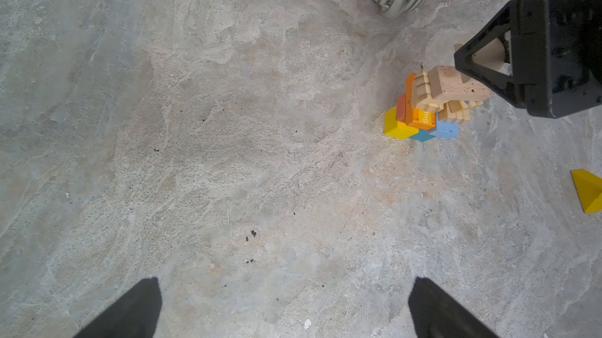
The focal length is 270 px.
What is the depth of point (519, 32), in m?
0.158
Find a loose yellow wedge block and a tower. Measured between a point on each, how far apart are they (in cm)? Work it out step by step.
Loose yellow wedge block: pixel (593, 191), depth ≈ 37.7 cm
Tower: pixel (420, 120), depth ≈ 29.9 cm
Gap in the image plane ≈ 29.6 cm
Depth gap = 37.7 - 29.9 = 7.8 cm
Straight-line distance = √(gap in the image plane² + depth gap²) = √(29.6² + 7.8²) = 30.6 cm
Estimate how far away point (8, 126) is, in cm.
27.2
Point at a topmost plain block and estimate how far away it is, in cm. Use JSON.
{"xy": [451, 86], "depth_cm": 26.3}
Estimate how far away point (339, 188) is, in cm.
32.4
